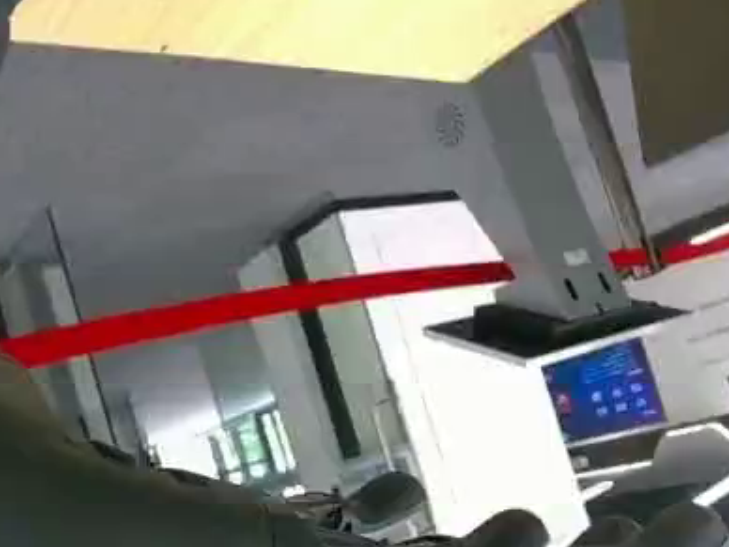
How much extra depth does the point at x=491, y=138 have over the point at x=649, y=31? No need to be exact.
Roughly 44 inches farther from the camera.
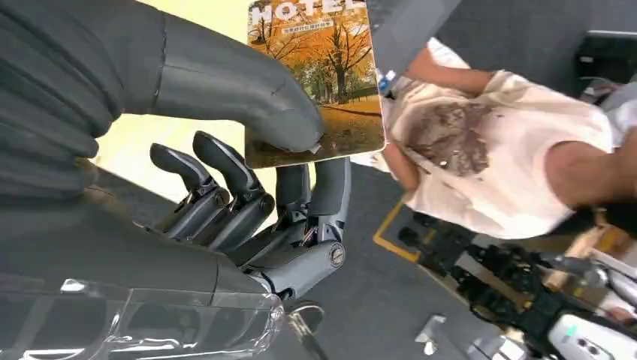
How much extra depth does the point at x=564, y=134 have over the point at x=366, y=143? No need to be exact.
Roughly 24 inches farther from the camera.
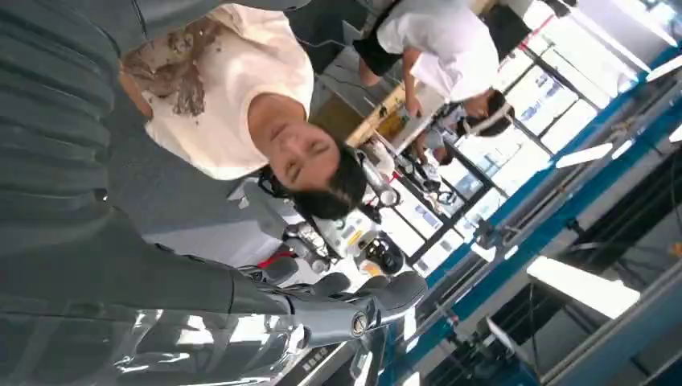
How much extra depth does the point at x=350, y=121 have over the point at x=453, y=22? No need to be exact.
Roughly 41 inches farther from the camera.
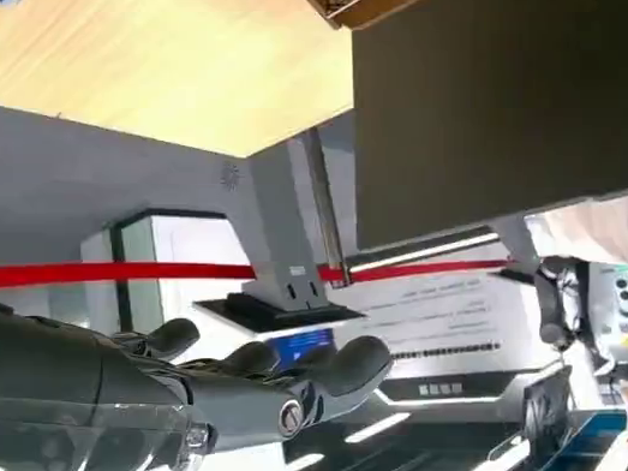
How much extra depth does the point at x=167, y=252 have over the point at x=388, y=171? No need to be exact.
Roughly 98 inches farther from the camera.
